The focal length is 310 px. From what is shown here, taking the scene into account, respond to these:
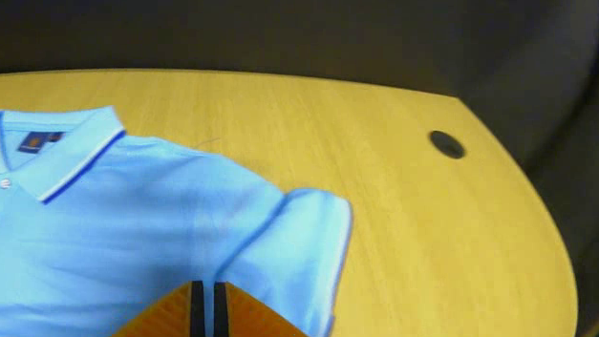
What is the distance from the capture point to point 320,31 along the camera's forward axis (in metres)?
0.34

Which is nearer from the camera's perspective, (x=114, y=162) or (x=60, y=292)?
(x=60, y=292)

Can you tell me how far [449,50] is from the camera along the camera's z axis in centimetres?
39.0

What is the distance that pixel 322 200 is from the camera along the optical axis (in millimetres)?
228

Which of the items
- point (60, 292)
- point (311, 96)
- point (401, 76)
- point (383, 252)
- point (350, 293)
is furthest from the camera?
point (401, 76)

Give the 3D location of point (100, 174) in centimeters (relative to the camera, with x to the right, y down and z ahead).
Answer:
(-15.8, 0.7, 20.9)

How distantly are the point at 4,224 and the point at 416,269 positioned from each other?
0.32 metres

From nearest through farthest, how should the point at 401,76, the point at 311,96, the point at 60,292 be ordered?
the point at 60,292
the point at 311,96
the point at 401,76

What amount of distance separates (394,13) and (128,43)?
32.8 centimetres

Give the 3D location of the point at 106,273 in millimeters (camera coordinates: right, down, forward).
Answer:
(-115, 79, 154)

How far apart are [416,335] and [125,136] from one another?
312 millimetres

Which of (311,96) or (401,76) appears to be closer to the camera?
(311,96)

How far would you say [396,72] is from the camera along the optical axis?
0.42 m

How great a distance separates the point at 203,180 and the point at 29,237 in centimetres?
14.5

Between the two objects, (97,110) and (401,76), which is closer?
(97,110)

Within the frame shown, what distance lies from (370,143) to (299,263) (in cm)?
19.0

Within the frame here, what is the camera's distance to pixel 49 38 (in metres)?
0.24

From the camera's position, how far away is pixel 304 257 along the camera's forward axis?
19.1 centimetres

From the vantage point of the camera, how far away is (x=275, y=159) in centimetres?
27.9

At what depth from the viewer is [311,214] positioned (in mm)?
217

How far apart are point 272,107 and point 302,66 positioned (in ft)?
0.32

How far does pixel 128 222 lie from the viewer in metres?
0.19

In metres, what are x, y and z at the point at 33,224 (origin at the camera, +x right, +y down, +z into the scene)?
(-0.182, 0.051, 0.153)
